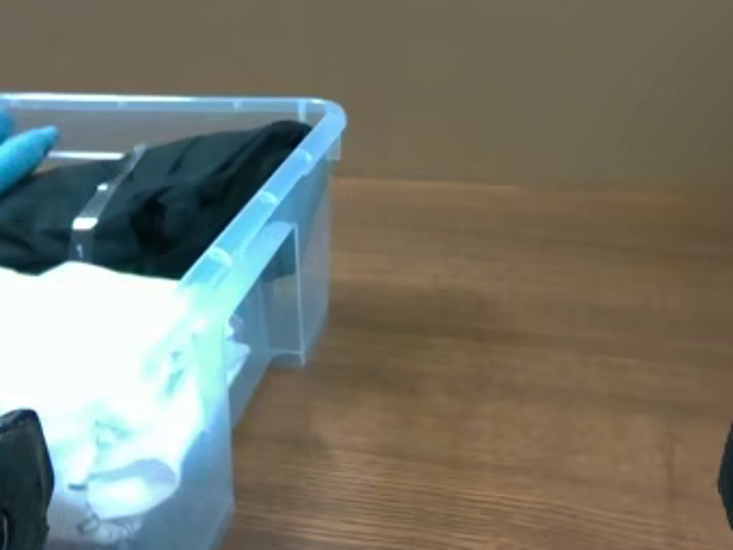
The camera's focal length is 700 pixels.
Input: For the black garment at (197, 175), what's the left/right correction for the gripper (centimeters)?
Output: left: 10.8
Input: Does the extended centerline of the gripper come within 5 cm of the container at (259, 249)?
Output: Nope
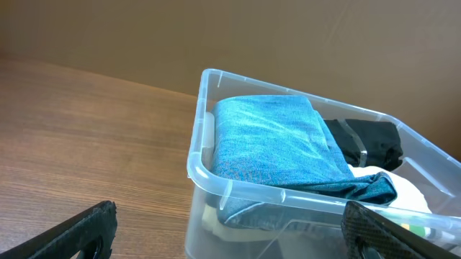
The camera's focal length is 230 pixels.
Input: For the container at (307, 238), what's the left/right correction for the gripper (centimeters)?
Output: right: 7.4
